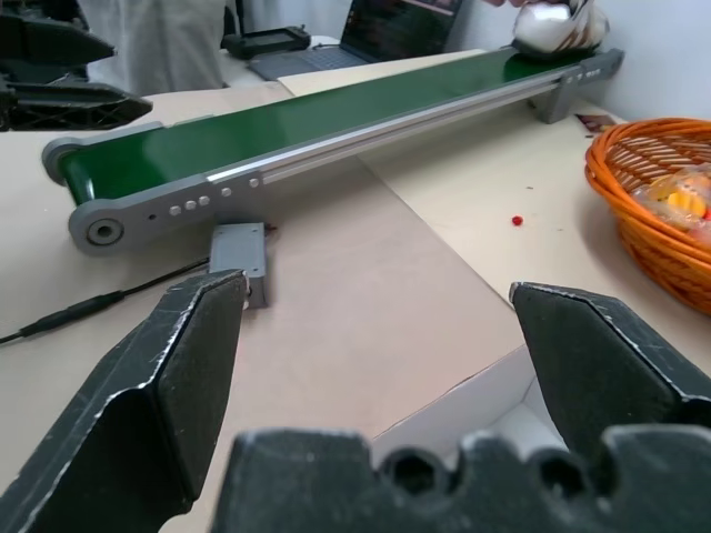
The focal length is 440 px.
Depth difference? the spot at <628, 66> vs. the spot at <608, 152>. (Unit: mm) No need to be exact.
Answer: 185
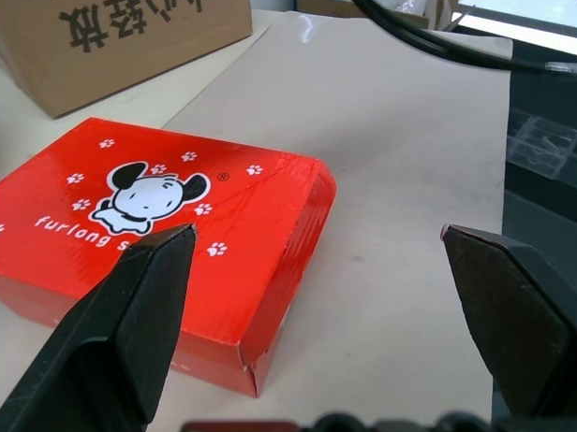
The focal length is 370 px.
Depth difference? the spot at <17, 174> vs. the box at <244, 214>. (Unit: mm) No need to be exact.
Answer: 35
